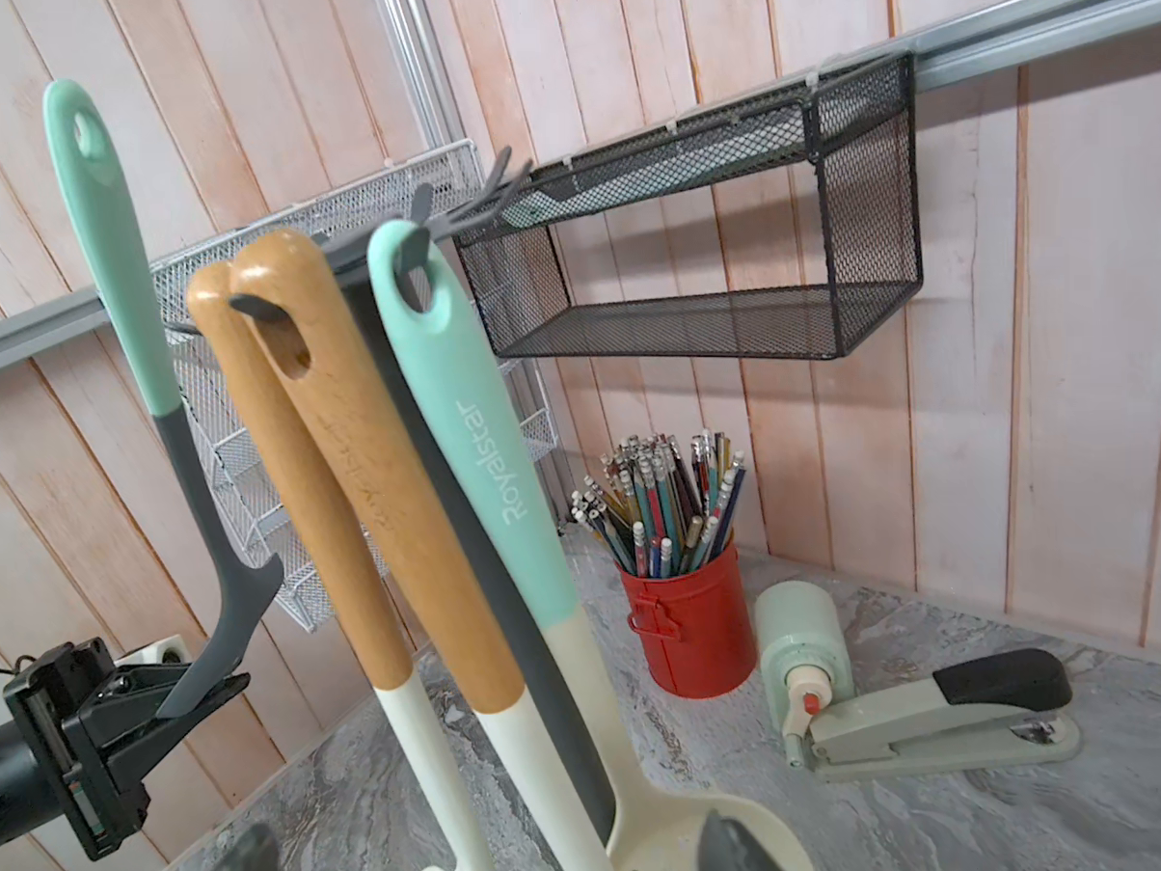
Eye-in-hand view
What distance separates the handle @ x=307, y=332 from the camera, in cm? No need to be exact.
14 cm.
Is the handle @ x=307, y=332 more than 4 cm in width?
No.
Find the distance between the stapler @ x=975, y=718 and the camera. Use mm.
401 mm.
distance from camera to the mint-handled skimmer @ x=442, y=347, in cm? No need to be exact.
15 cm.
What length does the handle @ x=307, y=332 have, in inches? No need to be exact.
5 in.
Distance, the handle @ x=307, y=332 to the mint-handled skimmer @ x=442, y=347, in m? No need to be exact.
0.03 m.
